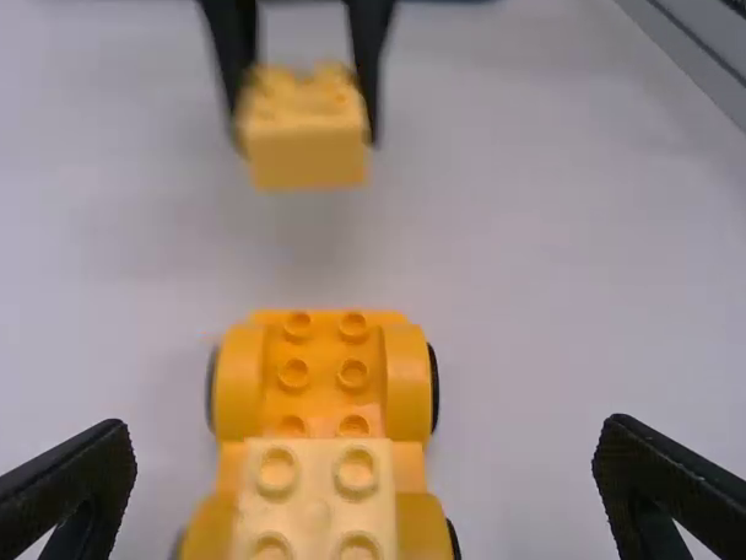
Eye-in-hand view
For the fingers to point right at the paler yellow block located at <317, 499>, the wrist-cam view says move down.
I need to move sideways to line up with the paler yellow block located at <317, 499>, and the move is 10 mm left.
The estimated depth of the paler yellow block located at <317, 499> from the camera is 96 mm.
